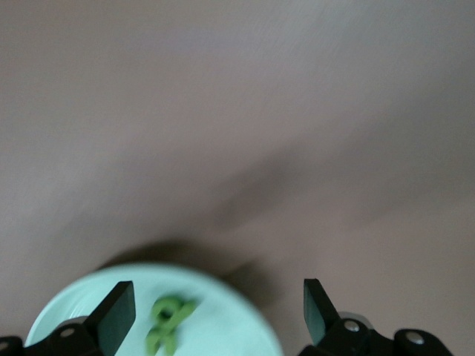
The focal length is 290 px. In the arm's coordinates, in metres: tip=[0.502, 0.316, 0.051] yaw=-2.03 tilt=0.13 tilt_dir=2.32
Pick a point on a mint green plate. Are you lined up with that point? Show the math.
Mint green plate: at (225, 325)
Going straight down, the gripper lands at: (227, 240)
Offset right in the picture ≈ -0.002 m
Offset up in the picture ≈ -0.070 m
Picture right, in the arm's axes = (cos(yaw), sin(yaw)) = (cos(-2.03), sin(-2.03)) = (-0.443, -0.896)
Picture up, in the arm's axes = (-sin(yaw), cos(yaw)) = (0.896, -0.443)
Move = offset right × picture right + offset up × picture up = -0.002 × (-0.443, -0.896) + (-0.070) × (0.896, -0.443) = (-0.062, 0.033) m
Goal = tip + move = (0.502, 0.316) + (-0.062, 0.033) = (0.440, 0.349) m
Distance to move = √((-0.062)² + 0.033²) = 0.070 m
Lined up (within 0.02 m)? 0.070 ≥ 0.02, so no
